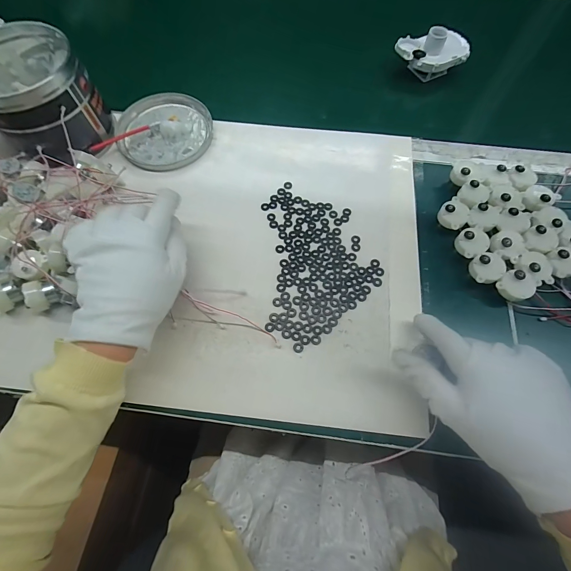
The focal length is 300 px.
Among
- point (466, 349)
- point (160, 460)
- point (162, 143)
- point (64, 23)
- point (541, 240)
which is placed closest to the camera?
point (466, 349)

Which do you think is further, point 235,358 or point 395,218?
point 395,218

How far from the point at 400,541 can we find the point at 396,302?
24.0 centimetres

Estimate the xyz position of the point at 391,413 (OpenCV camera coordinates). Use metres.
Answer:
(0.102, 0.124, 0.288)

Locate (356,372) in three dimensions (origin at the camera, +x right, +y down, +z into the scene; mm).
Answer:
(72, 89, 302)

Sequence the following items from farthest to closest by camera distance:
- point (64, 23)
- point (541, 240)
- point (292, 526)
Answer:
point (64, 23) > point (541, 240) > point (292, 526)

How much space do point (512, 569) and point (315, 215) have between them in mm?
468

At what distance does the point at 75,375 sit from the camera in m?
0.230

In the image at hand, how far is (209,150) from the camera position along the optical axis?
0.411m

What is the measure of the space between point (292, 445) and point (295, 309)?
216 millimetres

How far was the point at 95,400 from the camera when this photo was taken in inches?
9.24

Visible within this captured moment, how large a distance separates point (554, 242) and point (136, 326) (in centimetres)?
43.2

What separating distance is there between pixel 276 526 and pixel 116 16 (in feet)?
5.498

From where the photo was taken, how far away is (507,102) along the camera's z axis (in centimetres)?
69.7

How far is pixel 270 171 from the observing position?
0.395 meters

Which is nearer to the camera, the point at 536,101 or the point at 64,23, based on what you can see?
the point at 536,101

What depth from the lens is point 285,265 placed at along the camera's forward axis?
34.5cm

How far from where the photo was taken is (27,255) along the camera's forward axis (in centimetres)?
31.5

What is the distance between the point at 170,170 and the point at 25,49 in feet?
0.777

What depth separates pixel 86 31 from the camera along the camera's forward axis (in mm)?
1114

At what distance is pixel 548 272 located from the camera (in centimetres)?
31.2

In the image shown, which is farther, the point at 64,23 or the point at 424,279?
the point at 64,23

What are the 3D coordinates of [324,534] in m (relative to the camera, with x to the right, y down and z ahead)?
(0.036, 0.228, 0.272)
